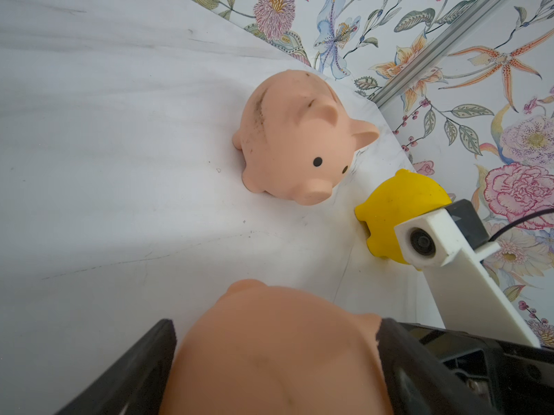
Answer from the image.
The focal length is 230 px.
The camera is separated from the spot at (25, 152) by 13.4 cm.
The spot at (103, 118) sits 17.1 cm from the camera.
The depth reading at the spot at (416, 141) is 70.1 cm.
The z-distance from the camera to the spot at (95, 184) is 14.9 cm.
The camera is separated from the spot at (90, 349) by 11.7 cm.
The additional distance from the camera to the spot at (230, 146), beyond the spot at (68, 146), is 9.0 cm.
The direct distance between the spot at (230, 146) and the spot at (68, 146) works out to 12.7 cm.
